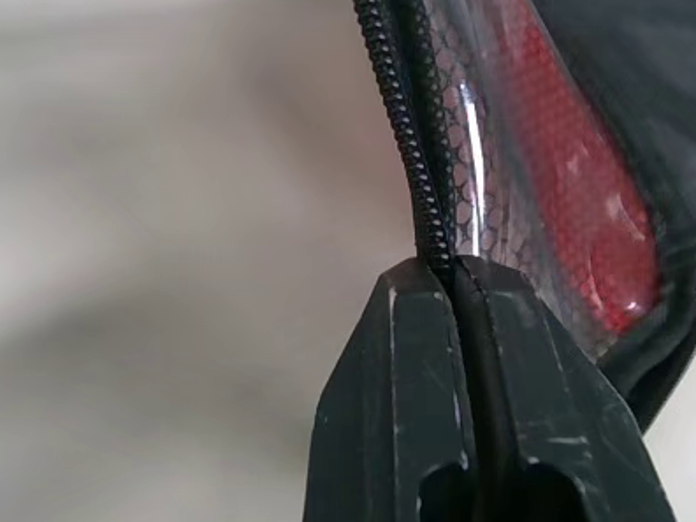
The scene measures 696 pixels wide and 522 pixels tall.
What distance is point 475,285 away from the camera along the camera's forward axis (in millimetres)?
81

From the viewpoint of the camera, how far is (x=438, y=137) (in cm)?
8.9

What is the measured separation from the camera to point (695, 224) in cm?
19.4

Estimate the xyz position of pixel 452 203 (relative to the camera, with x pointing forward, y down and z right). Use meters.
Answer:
(0.092, -0.008, 0.014)

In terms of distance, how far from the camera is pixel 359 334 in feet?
0.25

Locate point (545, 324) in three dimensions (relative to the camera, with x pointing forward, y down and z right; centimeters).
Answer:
(7.4, 0.7, 2.1)

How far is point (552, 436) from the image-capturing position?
6.2 centimetres

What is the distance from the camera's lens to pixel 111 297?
0.15 meters

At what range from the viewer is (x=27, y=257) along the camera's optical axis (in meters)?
0.15

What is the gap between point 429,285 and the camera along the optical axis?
0.08 metres

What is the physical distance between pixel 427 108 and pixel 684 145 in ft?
0.52

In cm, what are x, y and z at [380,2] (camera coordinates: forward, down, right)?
(8.2, -3.1, 0.4)

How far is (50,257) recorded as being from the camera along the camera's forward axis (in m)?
0.15

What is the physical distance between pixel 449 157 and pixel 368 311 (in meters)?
0.03
